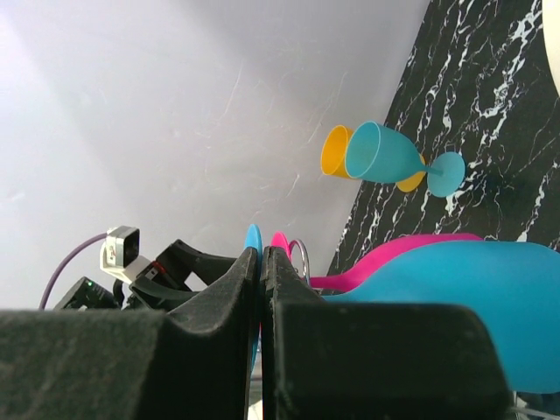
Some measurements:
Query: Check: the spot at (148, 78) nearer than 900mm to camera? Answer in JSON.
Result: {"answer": true}
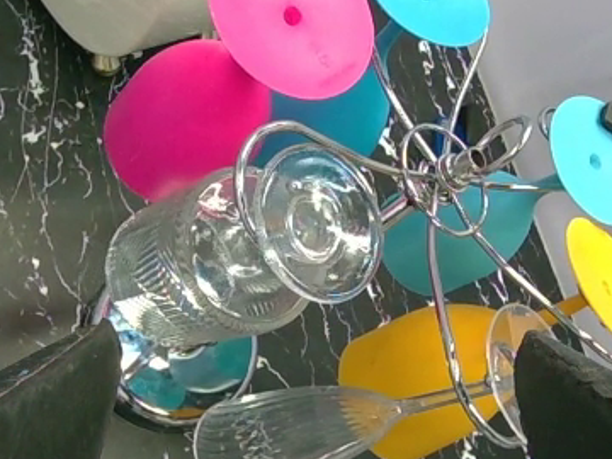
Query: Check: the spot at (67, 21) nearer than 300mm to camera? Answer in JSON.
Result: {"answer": false}
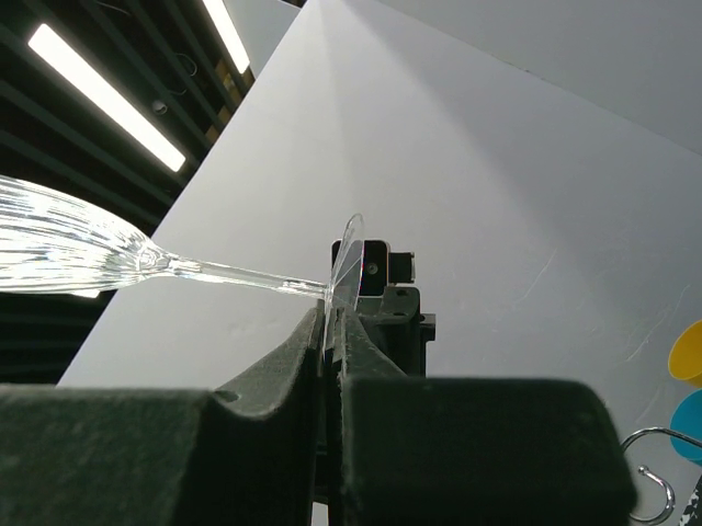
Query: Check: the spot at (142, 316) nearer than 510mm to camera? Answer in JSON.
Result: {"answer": false}
